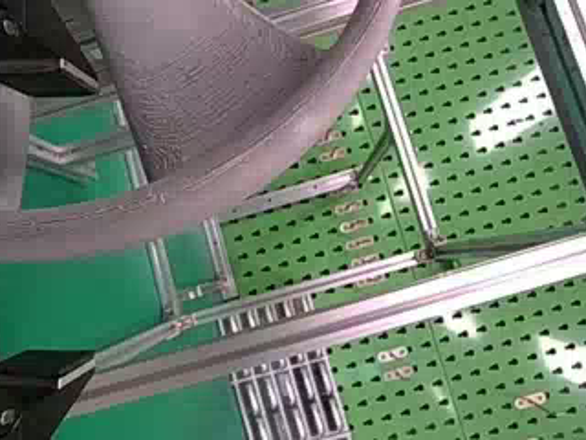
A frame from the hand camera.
depth from camera for the spot at <400, 66>
Tell me briefly.
=> Around 111.2 cm.
closest to cam between the spot at <480, 266> and the spot at <535, 109>? Answer in a sentence.
=> I'd say the spot at <480, 266>.
which is deeper the spot at <341, 382> or the spot at <488, 283>
Answer in a sentence.
=> That would be the spot at <341, 382>.
Find the distance between the spot at <396, 208> and the spot at <488, 283>. Tell me briefly.
=> Looks like 85.8 cm.
Along the viewing direction, how far away is the spot at <396, 208>? Answer in a sentence.
=> Its depth is about 106.9 cm.
camera to the spot at <422, 417> distance pls
Answer in a sentence.
=> The camera is 100.7 cm from the spot at <422, 417>.
